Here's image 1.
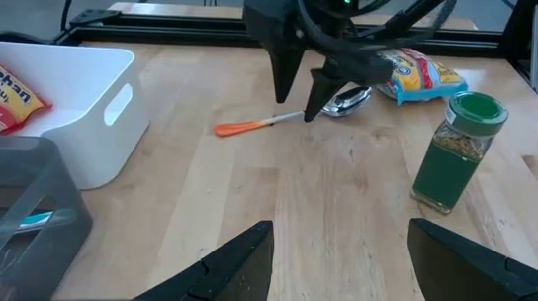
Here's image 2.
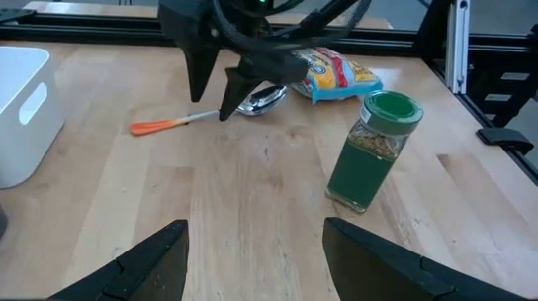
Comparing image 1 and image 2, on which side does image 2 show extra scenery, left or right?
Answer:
right
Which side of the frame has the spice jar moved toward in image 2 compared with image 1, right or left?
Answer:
left
